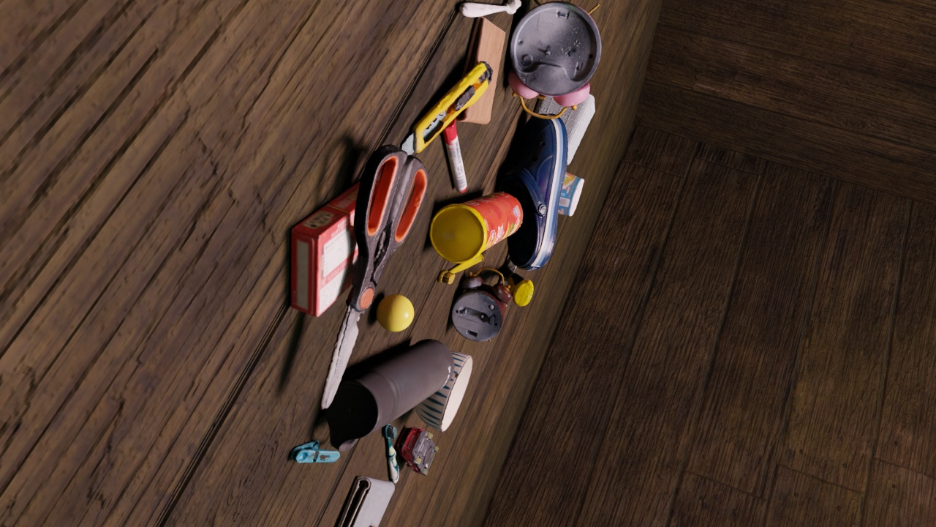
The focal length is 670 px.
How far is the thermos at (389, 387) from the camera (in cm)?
77.2
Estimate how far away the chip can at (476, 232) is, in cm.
89.4
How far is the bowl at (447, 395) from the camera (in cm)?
97.5
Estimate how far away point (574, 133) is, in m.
1.12
